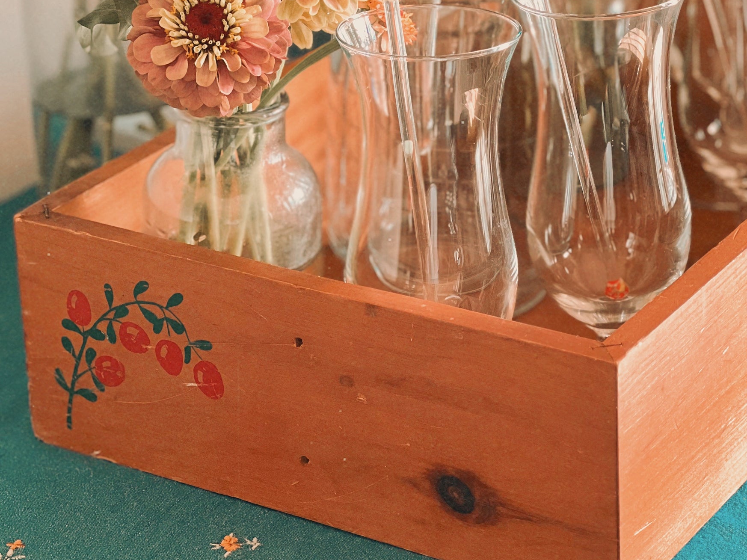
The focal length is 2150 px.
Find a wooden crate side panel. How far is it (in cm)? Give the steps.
Position in the image: (338, 405)
Opposite edges: (22, 299), (613, 499)
Apparent size = √((613 − 22)² + (499 − 299)²) = 624 px
True size ≈ 24.9 cm
Depth = focal length × true size / apparent size = 2150 × 24.9 / 624 = 85.8 cm
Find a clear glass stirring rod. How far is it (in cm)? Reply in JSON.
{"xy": [557, 63], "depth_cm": 90.8}
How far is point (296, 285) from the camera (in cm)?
85.3
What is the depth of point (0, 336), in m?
1.030
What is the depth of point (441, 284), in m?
0.889
